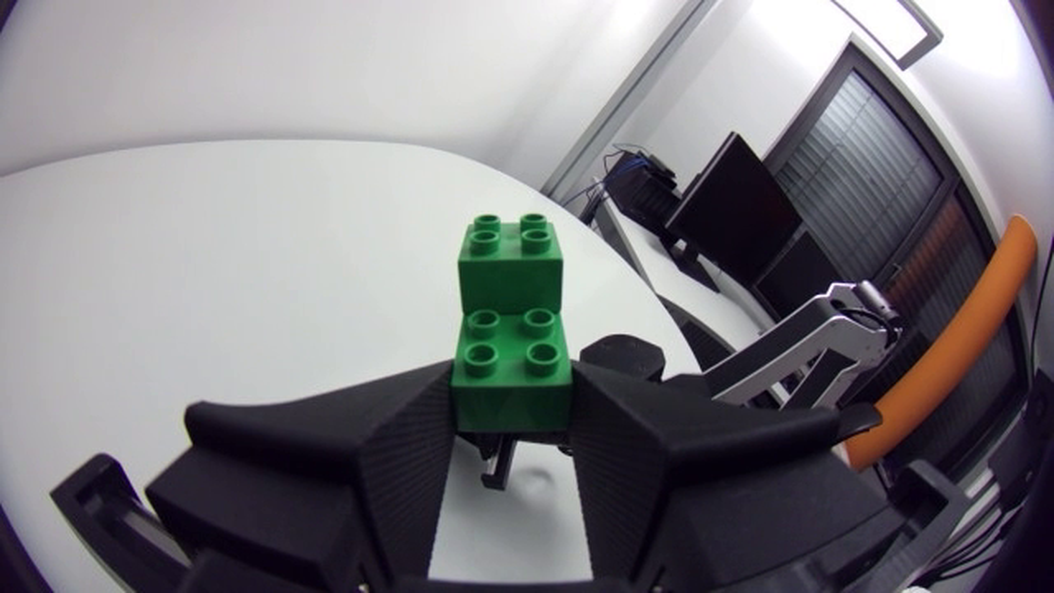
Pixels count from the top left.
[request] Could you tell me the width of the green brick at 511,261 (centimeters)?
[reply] I'd estimate 3.2 cm.
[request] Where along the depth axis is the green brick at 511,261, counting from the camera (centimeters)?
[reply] I'd estimate 11.4 cm.
